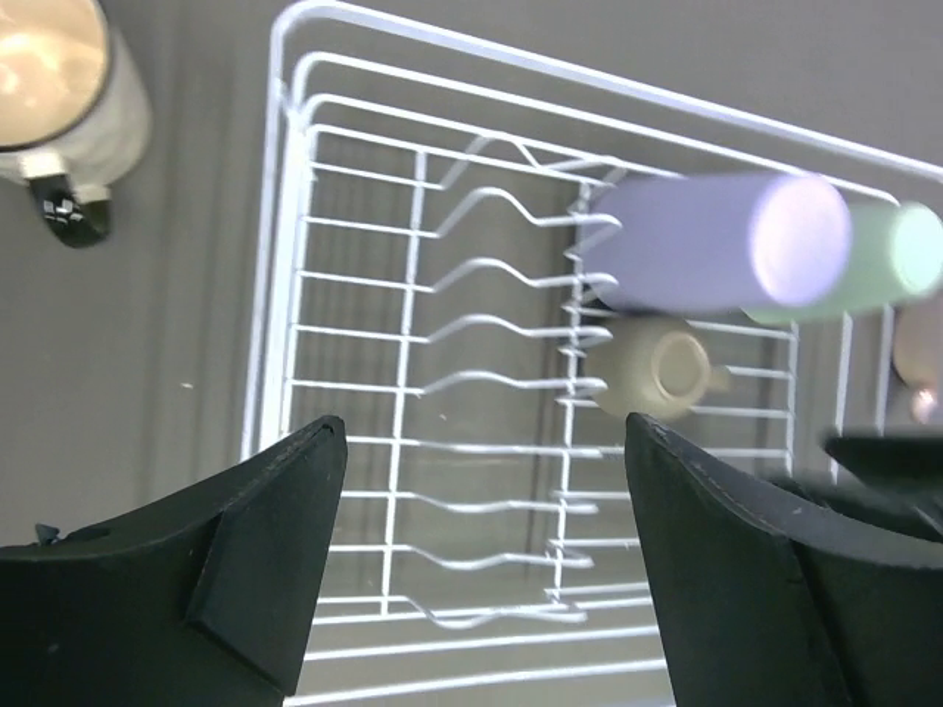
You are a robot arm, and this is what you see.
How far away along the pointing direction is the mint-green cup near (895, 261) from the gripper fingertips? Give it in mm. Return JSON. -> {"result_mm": 164}
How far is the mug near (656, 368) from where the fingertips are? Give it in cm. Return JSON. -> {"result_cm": 19.9}
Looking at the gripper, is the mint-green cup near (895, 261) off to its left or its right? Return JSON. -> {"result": "right"}
